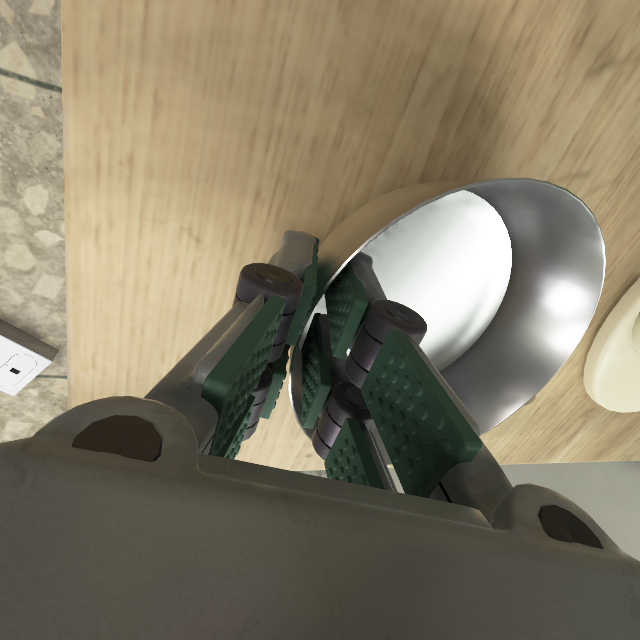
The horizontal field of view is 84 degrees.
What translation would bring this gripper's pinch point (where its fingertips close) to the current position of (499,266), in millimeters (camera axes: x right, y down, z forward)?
(95, -26, 49)

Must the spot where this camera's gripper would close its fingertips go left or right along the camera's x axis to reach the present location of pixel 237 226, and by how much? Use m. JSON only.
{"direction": "left", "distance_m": 0.034}

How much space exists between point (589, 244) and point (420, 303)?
0.07 m

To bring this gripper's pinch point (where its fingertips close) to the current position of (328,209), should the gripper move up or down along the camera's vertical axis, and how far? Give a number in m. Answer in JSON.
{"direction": "up", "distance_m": 0.052}

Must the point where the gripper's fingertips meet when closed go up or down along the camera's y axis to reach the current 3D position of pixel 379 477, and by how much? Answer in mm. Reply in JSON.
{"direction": "down", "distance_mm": 38}

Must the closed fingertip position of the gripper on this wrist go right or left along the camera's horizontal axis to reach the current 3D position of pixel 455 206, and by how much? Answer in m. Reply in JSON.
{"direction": "right", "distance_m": 0.063}

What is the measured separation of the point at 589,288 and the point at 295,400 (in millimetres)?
131

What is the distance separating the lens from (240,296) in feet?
0.27

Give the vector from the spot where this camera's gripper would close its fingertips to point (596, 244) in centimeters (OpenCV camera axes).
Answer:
(10.8, -2.8, 0.3)

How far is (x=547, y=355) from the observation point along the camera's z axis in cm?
17.3

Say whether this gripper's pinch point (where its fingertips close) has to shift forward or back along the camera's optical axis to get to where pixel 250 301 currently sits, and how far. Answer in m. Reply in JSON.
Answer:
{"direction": "back", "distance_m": 0.048}

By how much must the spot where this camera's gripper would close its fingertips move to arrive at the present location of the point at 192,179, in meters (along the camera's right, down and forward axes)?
(-0.049, -0.058, 0.017)

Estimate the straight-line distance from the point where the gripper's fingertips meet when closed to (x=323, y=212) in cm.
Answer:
6.4

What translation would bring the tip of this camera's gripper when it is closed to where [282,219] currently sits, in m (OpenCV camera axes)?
(-0.014, -0.047, 0.036)

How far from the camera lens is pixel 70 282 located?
15.6 cm

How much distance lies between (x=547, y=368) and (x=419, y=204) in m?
0.12

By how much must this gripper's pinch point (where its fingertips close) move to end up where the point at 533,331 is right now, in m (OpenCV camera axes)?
(0.111, 0.006, 0.048)

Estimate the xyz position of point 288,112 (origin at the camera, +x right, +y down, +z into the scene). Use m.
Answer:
(-0.013, -0.084, 0.142)

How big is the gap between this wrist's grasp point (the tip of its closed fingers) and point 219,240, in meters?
0.07

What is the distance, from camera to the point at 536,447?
361 mm
